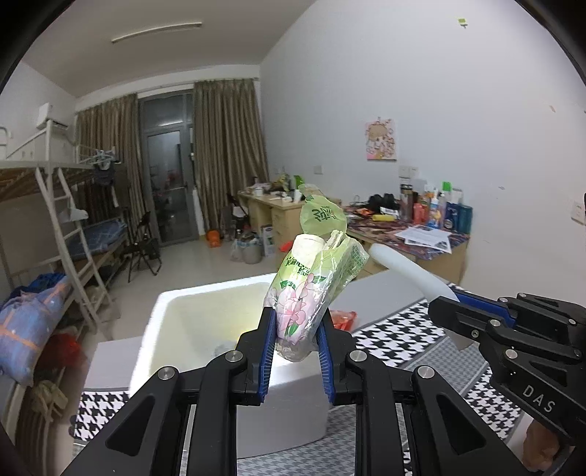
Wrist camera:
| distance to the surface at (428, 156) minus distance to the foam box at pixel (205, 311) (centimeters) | 79.0 |
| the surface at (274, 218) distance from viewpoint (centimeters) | 203.8 |
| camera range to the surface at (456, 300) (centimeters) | 11.4 |
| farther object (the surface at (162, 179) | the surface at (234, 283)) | surface at (162, 179) |
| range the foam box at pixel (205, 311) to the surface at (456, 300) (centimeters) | 27.0 |
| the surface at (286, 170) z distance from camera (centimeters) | 290.4 |
